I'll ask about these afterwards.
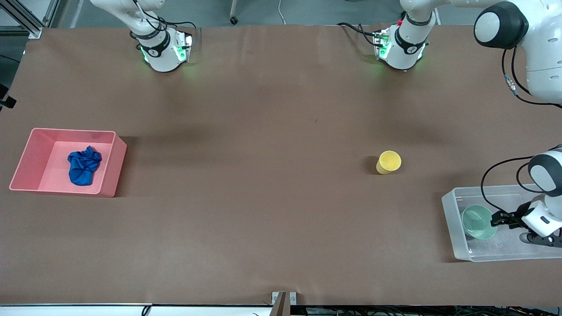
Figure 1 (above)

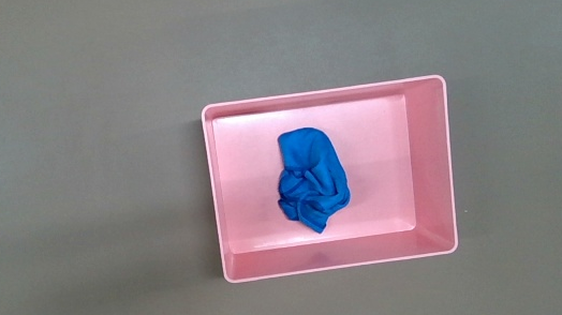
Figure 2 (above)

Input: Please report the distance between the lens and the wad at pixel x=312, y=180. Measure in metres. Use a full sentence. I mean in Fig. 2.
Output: The scene depth at the wad at pixel x=312, y=180 is 0.607 m.
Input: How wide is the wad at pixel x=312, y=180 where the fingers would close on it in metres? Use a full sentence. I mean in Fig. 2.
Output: The estimated width of the wad at pixel x=312, y=180 is 0.100 m.
